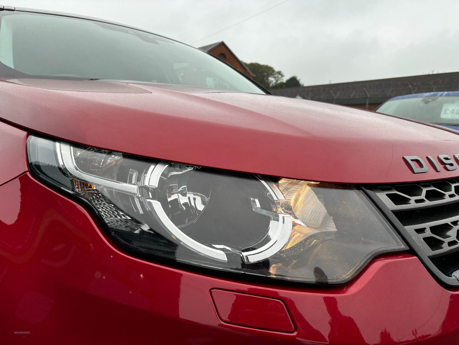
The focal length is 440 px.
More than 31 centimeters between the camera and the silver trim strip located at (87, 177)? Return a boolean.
True
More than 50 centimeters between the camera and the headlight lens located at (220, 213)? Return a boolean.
True
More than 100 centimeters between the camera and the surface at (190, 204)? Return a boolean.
False
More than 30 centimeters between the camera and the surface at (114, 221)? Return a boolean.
True
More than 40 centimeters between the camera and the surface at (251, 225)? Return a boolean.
True
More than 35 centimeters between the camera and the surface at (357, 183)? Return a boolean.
True
